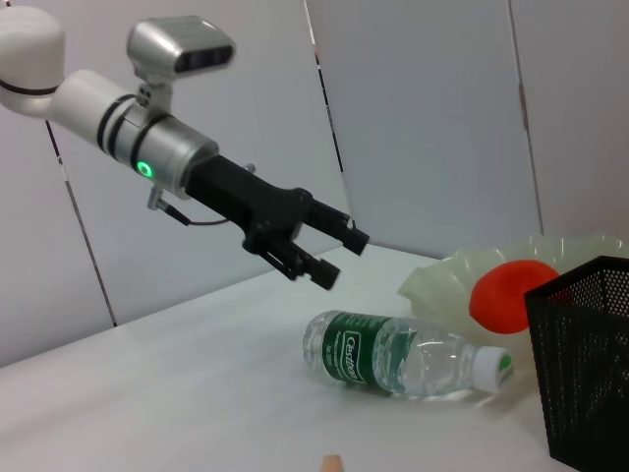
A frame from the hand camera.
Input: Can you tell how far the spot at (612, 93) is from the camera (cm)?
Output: 51.6cm
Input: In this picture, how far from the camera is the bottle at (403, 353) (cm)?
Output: 45.8cm
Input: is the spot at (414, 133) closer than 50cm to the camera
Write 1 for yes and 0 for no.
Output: 0
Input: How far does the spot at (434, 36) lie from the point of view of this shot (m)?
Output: 0.686m
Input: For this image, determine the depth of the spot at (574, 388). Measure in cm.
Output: 33.5cm
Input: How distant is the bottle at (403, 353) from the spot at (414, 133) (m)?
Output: 0.397m
